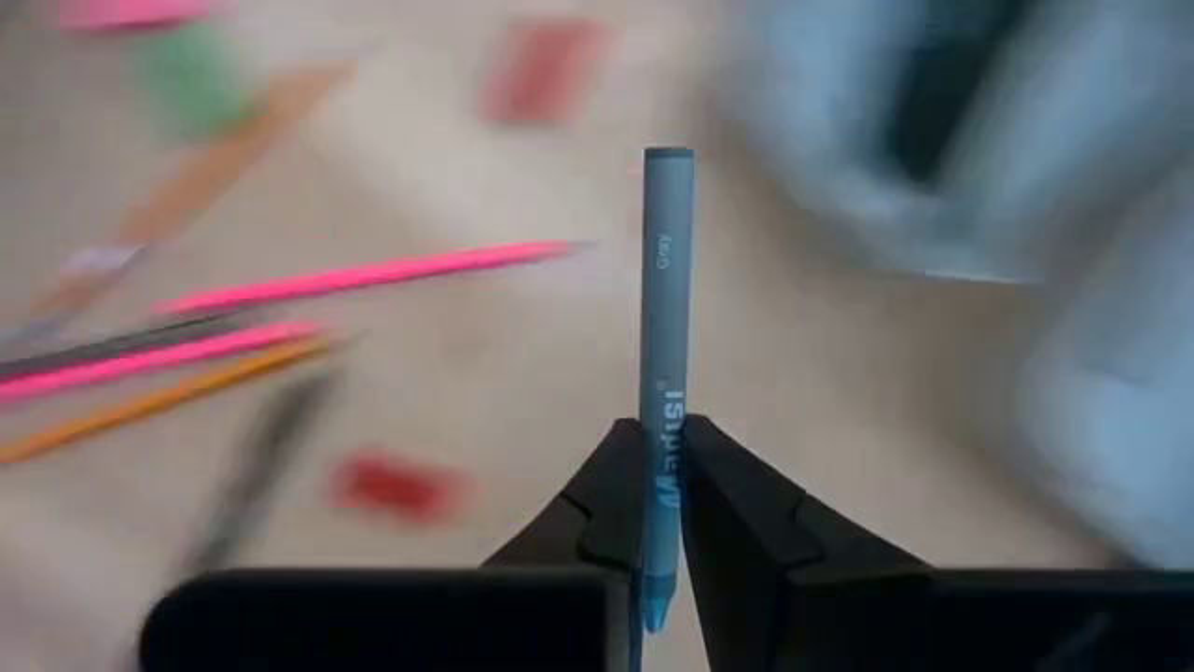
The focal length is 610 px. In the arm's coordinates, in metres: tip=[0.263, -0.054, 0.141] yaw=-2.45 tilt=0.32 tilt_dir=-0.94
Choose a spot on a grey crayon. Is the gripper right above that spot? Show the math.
Grey crayon: pixel (665, 280)
Where the gripper would land: (616, 369)
Error right in the image ≈ 0.000 m
Error up in the image ≈ 0.028 m
Image right, in the arm's axes = (cos(yaw), sin(yaw)) = (cos(-2.45), sin(-2.45)) = (-0.770, -0.638)
Image up, in the arm's axes = (-sin(yaw), cos(yaw)) = (0.638, -0.770)
Move = error right × image right + error up × image up = 0.000 × (-0.770, -0.638) + 0.028 × (0.638, -0.770) = (0.018, -0.022) m
Goal = tip + move = (0.263, -0.054) + (0.018, -0.022) = (0.281, -0.076) m
Distance to move = √(0.018² + (-0.022)²) = 0.028 m
Lined up (within 0.02 m)? 0.028 ≥ 0.02, so no
